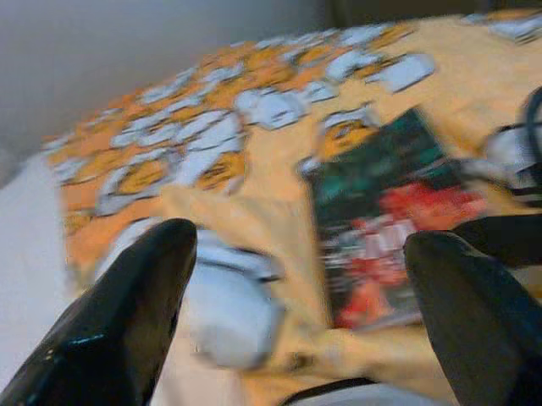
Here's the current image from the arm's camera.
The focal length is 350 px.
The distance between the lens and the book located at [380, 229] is 28.4 cm.
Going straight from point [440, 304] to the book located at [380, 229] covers 20.9 cm.
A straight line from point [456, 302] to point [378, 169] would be 27.3 cm long.
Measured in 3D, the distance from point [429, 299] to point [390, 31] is 78.3 cm.
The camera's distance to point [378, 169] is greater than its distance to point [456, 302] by 26.0 cm.
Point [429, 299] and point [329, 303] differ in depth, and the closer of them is point [429, 299].
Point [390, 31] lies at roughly 73.0 cm from the camera.
